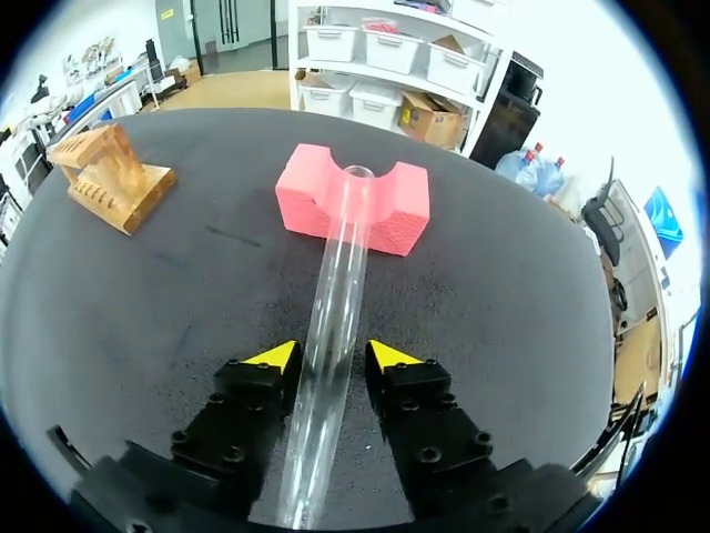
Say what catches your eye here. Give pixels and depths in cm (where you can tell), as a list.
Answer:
- clear glass test tube (334,289)
- rack (112,177)
- pink foam block (383,212): 12.6 cm

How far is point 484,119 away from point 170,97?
12.668ft

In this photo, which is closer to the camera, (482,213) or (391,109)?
(482,213)

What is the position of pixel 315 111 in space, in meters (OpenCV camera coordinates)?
(-0.161, -0.958, 1.308)

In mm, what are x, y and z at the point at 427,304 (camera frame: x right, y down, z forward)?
(52, 27, 132)

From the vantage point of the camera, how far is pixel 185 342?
10.6 centimetres

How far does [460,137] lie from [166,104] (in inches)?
135.96

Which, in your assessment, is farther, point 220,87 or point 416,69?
point 220,87

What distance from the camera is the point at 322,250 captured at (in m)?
0.144

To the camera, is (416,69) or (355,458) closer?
(355,458)

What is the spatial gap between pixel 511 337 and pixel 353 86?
1593mm

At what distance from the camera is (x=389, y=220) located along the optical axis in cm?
12.2

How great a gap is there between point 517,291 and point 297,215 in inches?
6.65

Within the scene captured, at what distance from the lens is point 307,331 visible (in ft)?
0.380

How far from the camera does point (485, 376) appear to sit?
110 millimetres

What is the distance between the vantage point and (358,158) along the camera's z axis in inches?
7.66

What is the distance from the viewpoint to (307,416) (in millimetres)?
86

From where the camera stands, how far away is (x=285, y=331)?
0.385ft
